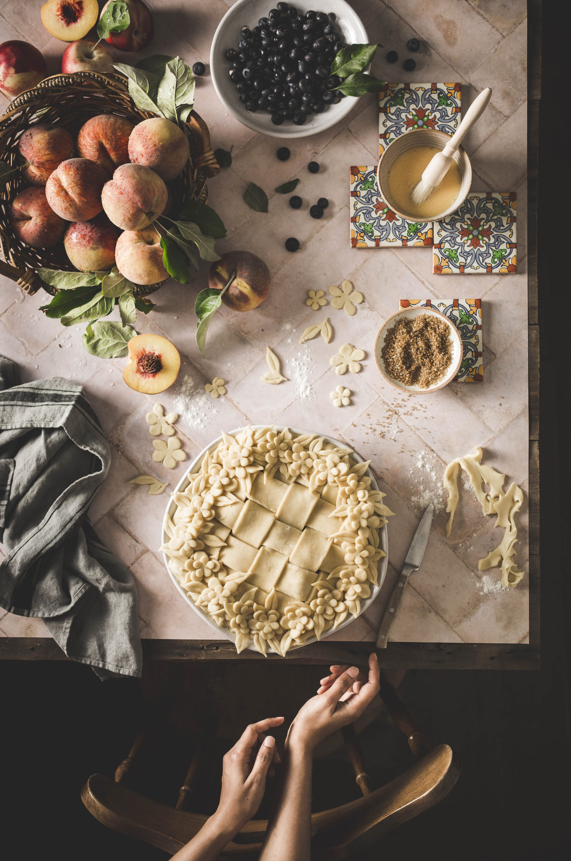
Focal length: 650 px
Operator: How much does the paring knife measure along its longest side? I need it in inches.
Robot: 7.5
Operator: Tell me if the small ceramic bowl seen at column 422, row 141 would slide into a 2 in opening without touching the sides.
Robot: No.
Operator: How wide does the bowl of brown sugar seen at column 418, row 350 measure? I need it in inches.
Robot: 4.1
Operator: How far is the bowl of brown sugar seen at column 418, row 350 from where the picture was taken? I need it in inches.
Robot: 31.1
Operator: From this photo, how wide is the white pie dish seen at column 202, row 612? I need it in inches.
Robot: 10.4
